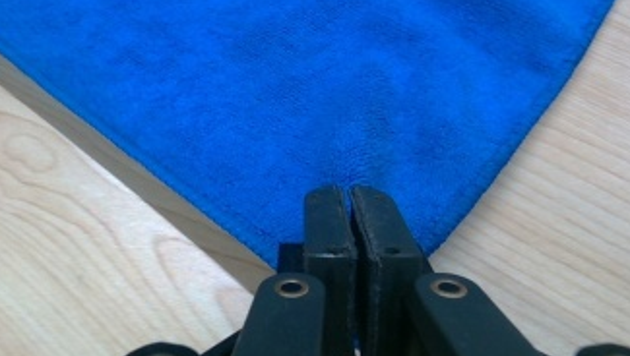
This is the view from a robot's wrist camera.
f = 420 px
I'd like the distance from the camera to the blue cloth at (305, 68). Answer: ~6.9 inches
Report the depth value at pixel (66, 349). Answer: ~4.7 inches
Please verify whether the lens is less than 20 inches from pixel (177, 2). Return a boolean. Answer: true
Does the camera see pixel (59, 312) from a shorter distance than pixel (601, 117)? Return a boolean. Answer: true
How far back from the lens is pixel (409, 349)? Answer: ~2.9 inches
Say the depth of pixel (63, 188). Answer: ~5.8 inches
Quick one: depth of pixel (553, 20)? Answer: ~7.6 inches
